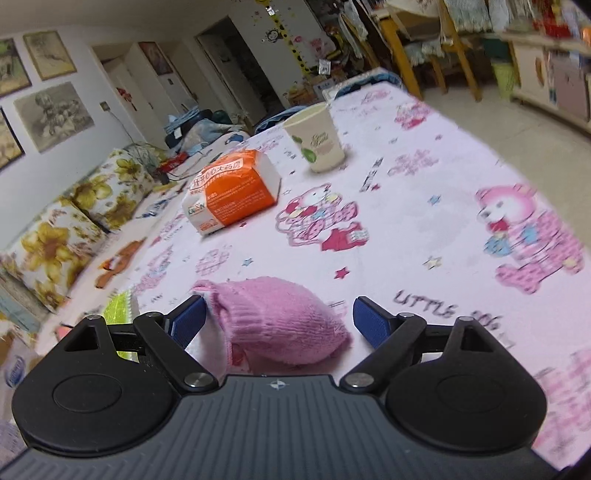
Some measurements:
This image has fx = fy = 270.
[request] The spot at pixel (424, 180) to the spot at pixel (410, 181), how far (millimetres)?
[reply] Roughly 15 millimetres.
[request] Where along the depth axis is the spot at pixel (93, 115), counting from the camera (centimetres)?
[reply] Roughly 150.4 centimetres.
